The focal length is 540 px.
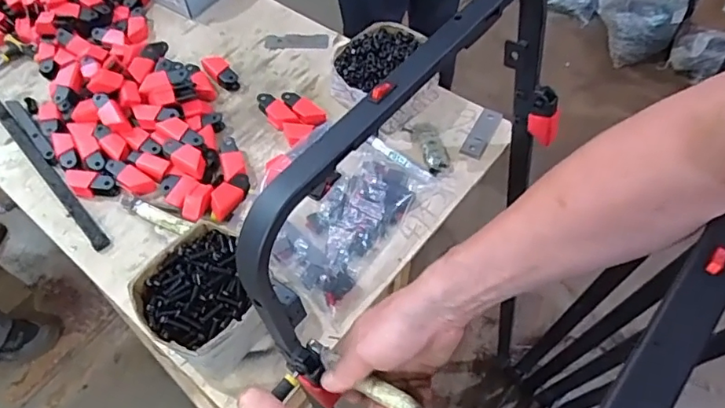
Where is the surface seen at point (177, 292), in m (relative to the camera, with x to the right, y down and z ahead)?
(-0.221, 0.105, 0.625)

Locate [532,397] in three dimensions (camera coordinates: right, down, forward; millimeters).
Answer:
(400, 457, 1312)

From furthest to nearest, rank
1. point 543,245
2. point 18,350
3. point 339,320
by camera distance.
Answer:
point 18,350 → point 339,320 → point 543,245

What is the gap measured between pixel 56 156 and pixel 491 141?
0.680 metres

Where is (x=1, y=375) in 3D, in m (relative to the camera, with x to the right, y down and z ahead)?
(-0.947, 0.450, 1.345)

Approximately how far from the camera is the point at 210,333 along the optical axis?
595 mm

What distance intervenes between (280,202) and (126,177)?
0.452 m

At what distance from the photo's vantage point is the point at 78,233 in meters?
0.750

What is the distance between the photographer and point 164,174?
0.787 meters

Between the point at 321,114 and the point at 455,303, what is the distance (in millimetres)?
487

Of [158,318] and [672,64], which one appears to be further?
[672,64]

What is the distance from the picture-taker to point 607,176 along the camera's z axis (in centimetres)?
39.0

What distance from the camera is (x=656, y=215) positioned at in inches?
15.51

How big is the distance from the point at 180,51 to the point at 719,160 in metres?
0.882

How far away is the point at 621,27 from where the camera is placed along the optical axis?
1.887m

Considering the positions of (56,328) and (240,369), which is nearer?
(240,369)

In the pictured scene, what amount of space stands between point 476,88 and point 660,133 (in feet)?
5.150

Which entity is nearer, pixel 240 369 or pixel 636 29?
pixel 240 369

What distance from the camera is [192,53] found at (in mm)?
987

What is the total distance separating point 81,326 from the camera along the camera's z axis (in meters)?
1.446

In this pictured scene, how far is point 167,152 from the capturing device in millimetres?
786

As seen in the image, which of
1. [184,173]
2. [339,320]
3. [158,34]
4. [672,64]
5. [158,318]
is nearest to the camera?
[158,318]

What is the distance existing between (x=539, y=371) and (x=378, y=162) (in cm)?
79.5
